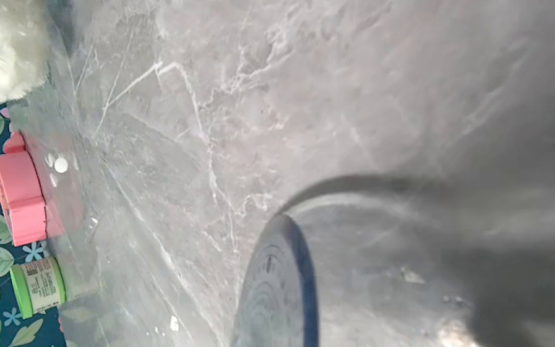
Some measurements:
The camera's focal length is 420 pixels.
Q: Find the depth of the point at <412, 297>. Report lengths in inches. Roughly is fine.
A: 4
Q: Say the depth of the point at <326, 154>. Report lengths in inches. Roughly is fine.
A: 5
Q: Need depth of the point at <472, 209> from the camera. Report lengths in inches. Roughly is fine.
A: 4
